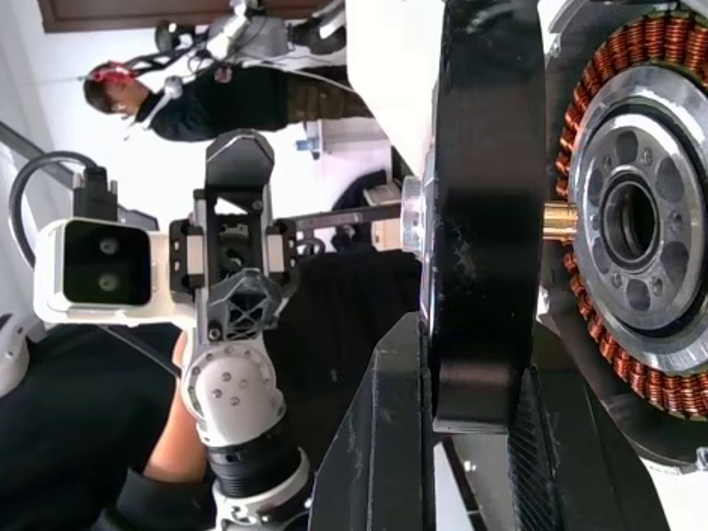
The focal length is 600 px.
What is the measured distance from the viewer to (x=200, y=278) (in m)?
0.279

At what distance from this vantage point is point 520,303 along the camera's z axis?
0.077 m

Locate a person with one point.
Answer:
(148, 101)

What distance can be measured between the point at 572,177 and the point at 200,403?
0.734ft

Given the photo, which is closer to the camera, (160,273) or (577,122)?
(577,122)

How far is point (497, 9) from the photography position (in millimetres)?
81

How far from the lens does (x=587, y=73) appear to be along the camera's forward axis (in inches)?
6.26

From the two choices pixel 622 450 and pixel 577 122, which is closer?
pixel 622 450

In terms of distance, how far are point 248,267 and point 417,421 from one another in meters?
0.216

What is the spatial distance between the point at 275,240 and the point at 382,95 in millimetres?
449

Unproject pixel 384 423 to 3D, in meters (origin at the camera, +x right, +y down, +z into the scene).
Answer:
(0.004, 0.019, 0.073)

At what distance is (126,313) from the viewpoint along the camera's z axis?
0.880 feet

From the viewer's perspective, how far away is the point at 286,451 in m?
0.342

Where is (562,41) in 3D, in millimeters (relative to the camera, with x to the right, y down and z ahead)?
(58, -62, 159)

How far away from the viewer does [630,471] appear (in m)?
0.067

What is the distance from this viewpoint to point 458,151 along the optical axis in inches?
2.89

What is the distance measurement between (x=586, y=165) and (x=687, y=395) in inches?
2.65

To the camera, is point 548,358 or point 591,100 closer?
point 548,358
